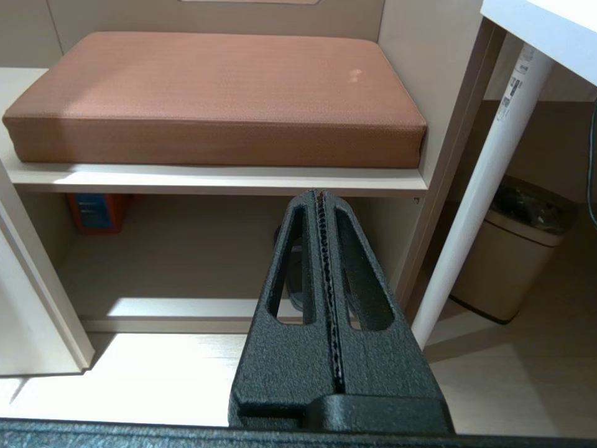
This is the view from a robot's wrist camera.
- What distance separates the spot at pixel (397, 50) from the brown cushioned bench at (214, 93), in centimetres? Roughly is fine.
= 39
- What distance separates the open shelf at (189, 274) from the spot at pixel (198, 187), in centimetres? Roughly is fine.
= 36
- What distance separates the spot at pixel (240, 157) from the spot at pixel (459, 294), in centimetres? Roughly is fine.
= 64
